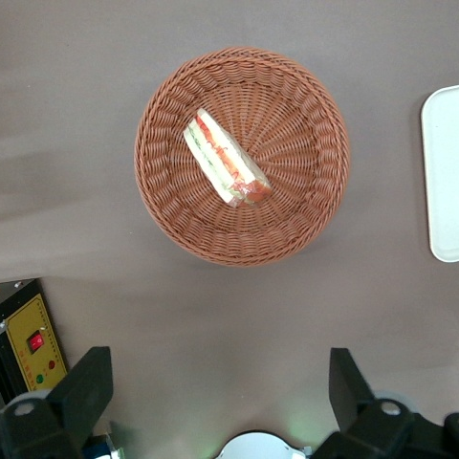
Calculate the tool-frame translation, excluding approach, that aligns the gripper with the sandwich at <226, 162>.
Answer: Move the gripper 0.7 in to the left and 3.6 in up.
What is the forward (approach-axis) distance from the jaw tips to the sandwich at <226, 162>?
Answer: Estimated 12.3 in.
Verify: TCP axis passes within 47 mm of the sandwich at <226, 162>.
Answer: No
